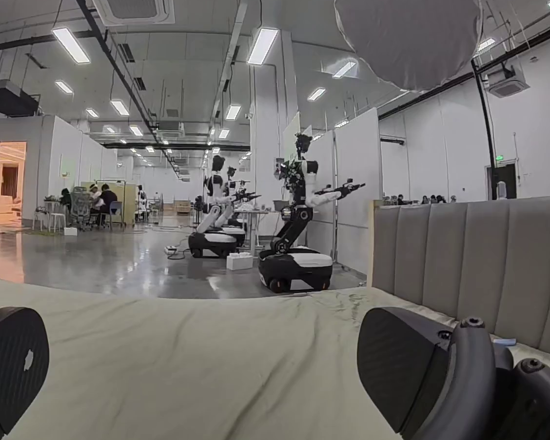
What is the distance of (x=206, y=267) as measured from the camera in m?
3.522

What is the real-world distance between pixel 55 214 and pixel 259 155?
5.066 m

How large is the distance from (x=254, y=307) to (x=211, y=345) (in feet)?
1.053

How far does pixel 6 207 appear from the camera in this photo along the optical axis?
5176 mm

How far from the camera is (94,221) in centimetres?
612.9

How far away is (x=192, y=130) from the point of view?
8088mm

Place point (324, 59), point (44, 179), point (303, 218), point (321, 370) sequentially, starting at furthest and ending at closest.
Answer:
point (324, 59)
point (44, 179)
point (303, 218)
point (321, 370)

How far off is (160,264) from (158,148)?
16.044 feet

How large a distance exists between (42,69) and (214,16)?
5.431 m

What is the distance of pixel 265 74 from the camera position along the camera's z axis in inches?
251.64

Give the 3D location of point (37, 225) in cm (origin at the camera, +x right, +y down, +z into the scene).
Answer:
(-568.6, 32.8, 505.4)

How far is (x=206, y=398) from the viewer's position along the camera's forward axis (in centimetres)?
43.7

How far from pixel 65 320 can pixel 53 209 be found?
21.872 feet

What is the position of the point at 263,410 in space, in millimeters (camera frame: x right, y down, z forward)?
(1, 332, 421)

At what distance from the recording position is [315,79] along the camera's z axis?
8.142 metres

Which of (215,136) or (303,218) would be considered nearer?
(303,218)

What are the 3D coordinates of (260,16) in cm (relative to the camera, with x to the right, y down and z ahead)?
(-8.6, -466.1, 530.2)

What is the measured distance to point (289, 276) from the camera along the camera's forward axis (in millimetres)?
2569

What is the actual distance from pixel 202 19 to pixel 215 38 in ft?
2.657

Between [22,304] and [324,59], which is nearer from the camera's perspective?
[22,304]

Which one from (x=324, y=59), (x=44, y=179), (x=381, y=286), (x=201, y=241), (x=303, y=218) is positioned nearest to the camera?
(x=381, y=286)

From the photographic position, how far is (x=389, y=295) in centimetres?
105.4

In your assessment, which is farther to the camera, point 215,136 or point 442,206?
point 215,136
